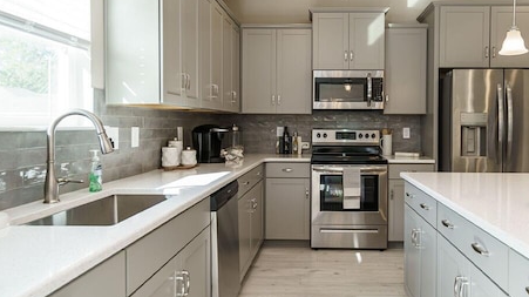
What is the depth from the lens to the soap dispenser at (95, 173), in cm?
179.8
